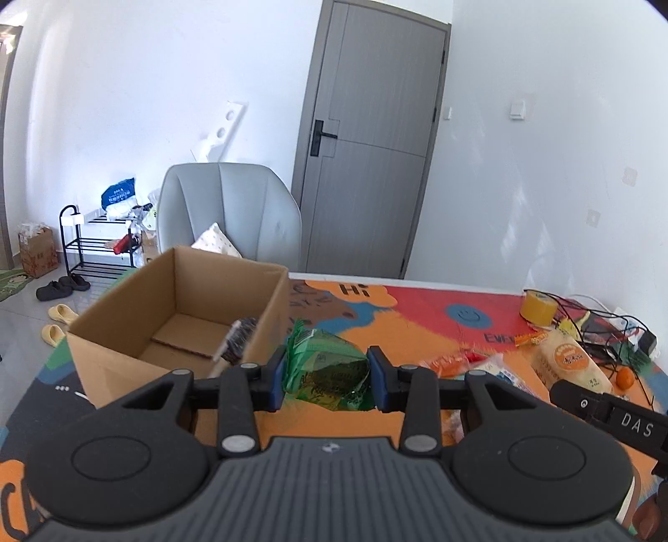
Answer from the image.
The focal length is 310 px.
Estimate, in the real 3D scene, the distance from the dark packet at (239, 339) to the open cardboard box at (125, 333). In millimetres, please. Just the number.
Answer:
132
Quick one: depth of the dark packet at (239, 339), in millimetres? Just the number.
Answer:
258
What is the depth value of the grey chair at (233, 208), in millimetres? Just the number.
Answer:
924
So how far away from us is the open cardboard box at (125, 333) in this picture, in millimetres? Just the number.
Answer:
267
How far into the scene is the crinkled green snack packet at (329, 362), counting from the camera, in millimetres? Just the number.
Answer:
127
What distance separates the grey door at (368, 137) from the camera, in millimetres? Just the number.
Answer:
1791
